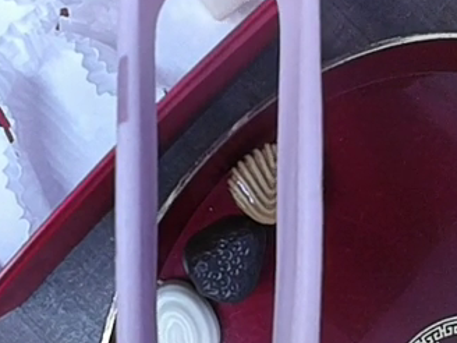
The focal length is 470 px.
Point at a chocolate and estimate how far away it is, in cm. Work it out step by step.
Position in the image: (222, 255)
Endpoints: (225, 219), (225, 301)
Size in the image = 301 - 219 = 82 px
True size ≈ 3.0 cm
Depth = focal length · true size / size in the image = 470 · 3.0 / 82 = 17.2 cm
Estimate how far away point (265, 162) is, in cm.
16.4
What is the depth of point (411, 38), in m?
0.157
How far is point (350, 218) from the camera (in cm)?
18.1
